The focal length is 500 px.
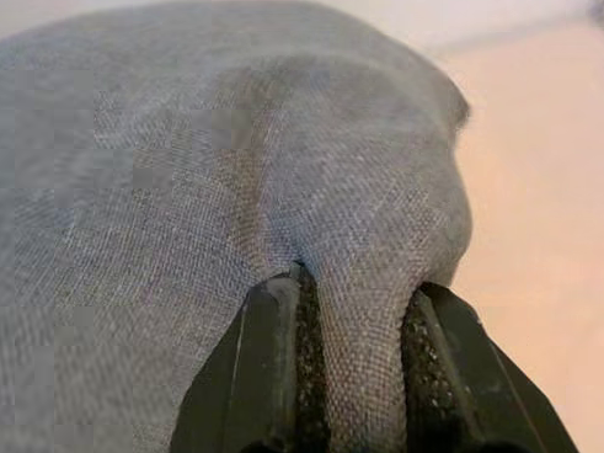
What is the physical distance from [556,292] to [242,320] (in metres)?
0.452

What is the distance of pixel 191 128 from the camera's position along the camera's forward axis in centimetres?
12.4

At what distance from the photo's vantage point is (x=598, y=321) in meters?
0.424

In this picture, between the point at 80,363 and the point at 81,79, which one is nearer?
the point at 80,363

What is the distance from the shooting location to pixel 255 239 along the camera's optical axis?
107 mm

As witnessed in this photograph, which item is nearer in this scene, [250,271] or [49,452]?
[49,452]

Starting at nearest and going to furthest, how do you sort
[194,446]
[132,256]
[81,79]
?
[194,446] < [132,256] < [81,79]

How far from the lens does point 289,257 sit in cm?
9.8

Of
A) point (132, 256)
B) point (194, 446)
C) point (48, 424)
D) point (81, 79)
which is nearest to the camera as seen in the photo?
point (194, 446)

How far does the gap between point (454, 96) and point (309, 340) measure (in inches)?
4.66

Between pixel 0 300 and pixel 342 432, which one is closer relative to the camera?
pixel 342 432

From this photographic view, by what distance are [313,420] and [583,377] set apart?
1.347 ft

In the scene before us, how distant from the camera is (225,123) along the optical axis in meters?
0.125

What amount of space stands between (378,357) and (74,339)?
0.185ft

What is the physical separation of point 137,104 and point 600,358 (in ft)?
1.354

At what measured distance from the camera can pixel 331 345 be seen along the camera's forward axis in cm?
7.5

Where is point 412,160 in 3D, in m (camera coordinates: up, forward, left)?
(0.013, 0.104, -0.023)

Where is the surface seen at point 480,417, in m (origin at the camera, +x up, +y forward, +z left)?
(-0.023, 0.060, -0.021)

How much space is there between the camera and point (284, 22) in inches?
7.05

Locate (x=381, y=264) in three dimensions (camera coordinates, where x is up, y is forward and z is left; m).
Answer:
(-0.006, 0.082, -0.013)

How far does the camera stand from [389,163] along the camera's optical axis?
0.102 meters

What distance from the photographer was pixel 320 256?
0.089m
